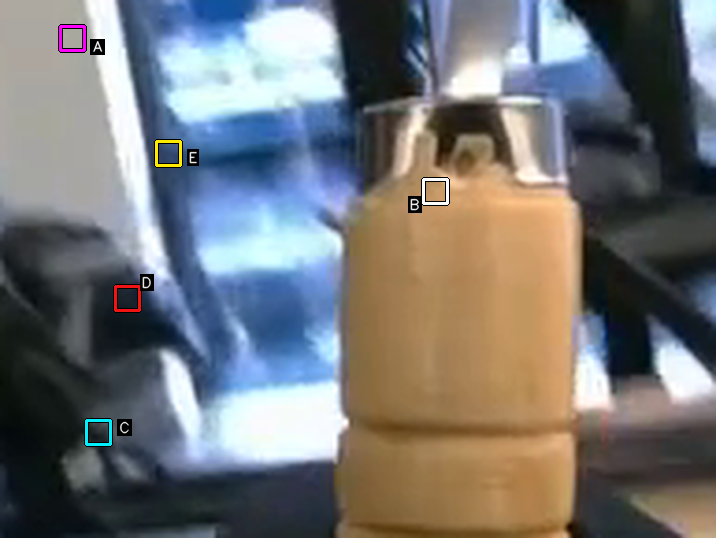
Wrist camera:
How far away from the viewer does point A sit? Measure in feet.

About 11.5 ft

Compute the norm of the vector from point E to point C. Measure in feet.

About 10.0 ft

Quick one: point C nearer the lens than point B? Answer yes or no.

No

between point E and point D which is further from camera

Point E

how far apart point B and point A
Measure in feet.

About 11.7 ft

